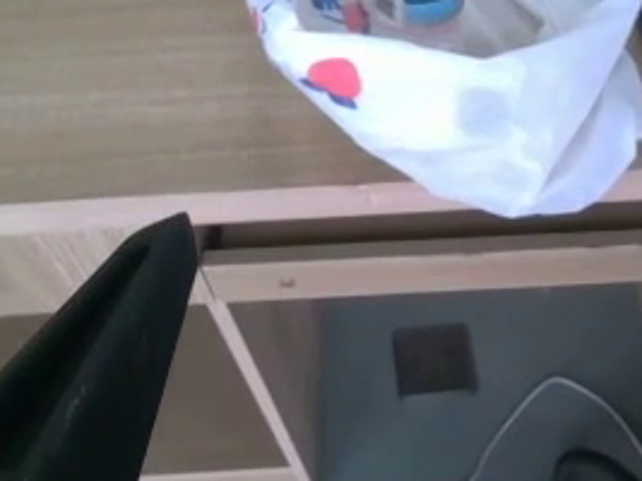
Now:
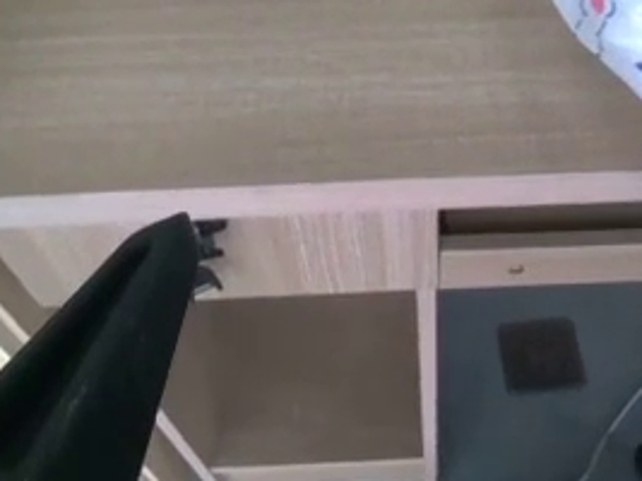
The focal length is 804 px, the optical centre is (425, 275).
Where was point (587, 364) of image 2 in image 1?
[481, 369]
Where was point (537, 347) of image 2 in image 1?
[430, 352]
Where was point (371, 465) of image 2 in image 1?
[242, 474]
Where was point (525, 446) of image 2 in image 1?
[411, 452]
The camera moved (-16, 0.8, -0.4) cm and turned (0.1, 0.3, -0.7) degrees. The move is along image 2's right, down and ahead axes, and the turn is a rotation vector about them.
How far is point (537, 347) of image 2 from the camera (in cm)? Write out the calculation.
Match in image 1: (430, 352)
Lens distortion: small
Without the rotation = (430, 352) rotated by (-0.1, -0.3, 0.7) degrees = (425, 353)
Parallax in x = 425 - 537 = -112 px
Pixels from centre = 425 - 425 = 0 px
Depth = (focal length · move right - pixels from centre · move ahead) / parallax = (804 · (-16) - 0 · (-0.4)) / (-112) = (-12864 - 0) / (-112) = -12864 / (-112) = 114.9 cm
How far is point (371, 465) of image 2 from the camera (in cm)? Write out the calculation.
Match in image 1: (242, 474)
Lens distortion: small
Without the rotation = (242, 474) rotated by (-0.1, -0.3, 0.7) degrees = (235, 473)
Parallax in x = 235 - 371 = -136 px
Pixels from centre = 235 - 425 = -190 px
Depth = (focal length · move right - pixels from centre · move ahead) / parallax = (804 · (-16) - (-190) · (-0.4)) / (-136) = (-12864 - 76) / (-136) = -12940 / (-136) = 95.1 cm
